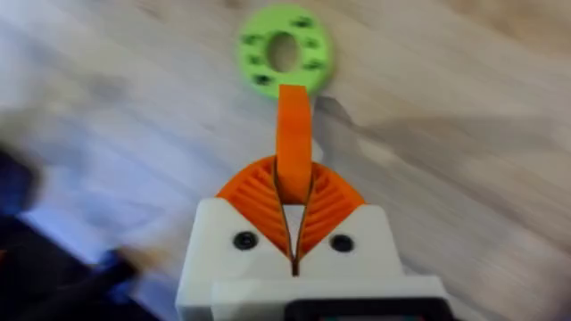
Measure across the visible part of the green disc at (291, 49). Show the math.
True size ≈ 8.9 cm
Edge pixels: (238, 55), (331, 45)
Apparent size = √((331 - 238)² + (55 - 45)²) = 94 px
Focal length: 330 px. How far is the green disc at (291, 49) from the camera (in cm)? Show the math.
Distance = focal length · true size / apparent size = 330 · 8.9 / 94 = 31.2 cm
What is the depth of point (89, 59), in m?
0.369
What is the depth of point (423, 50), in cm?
30.3
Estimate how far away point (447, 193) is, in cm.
30.6
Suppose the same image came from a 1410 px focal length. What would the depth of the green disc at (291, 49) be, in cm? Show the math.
Distance = focal length · true size / apparent size = 1410 · 8.9 / 94 = 133.5 cm
